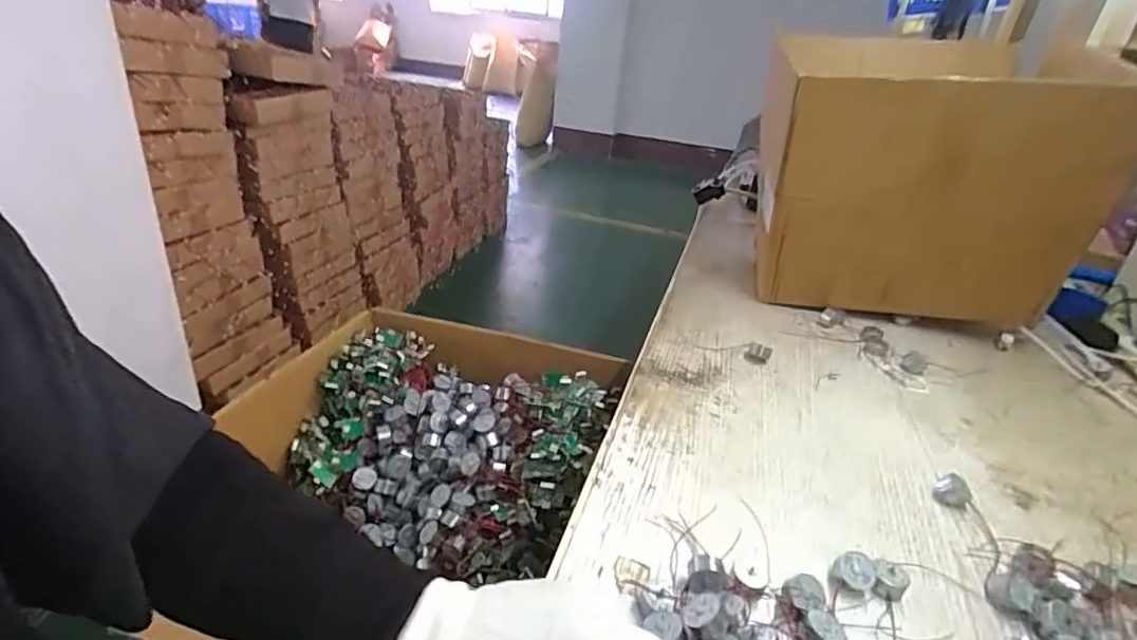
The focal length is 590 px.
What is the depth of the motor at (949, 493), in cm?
49.1
